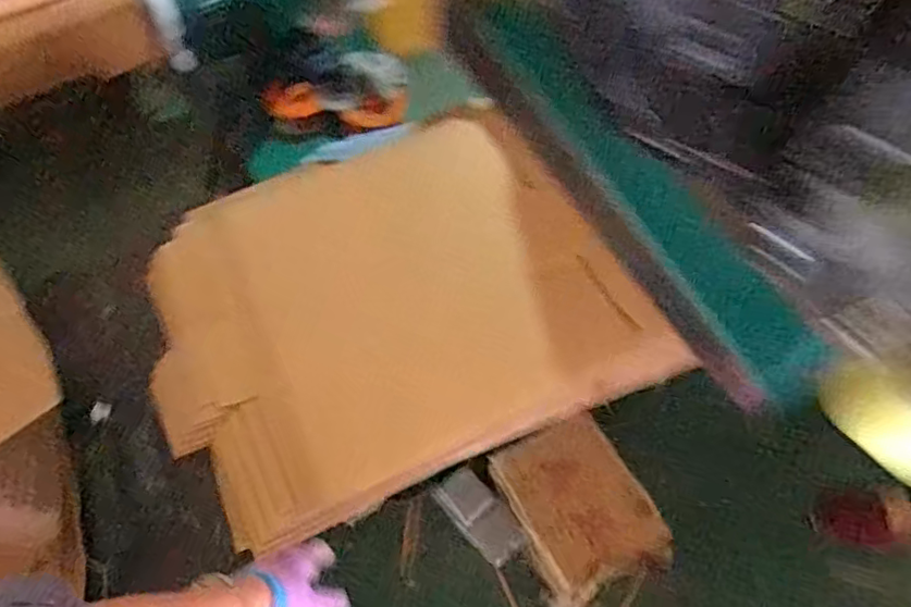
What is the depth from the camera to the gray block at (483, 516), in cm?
118.2
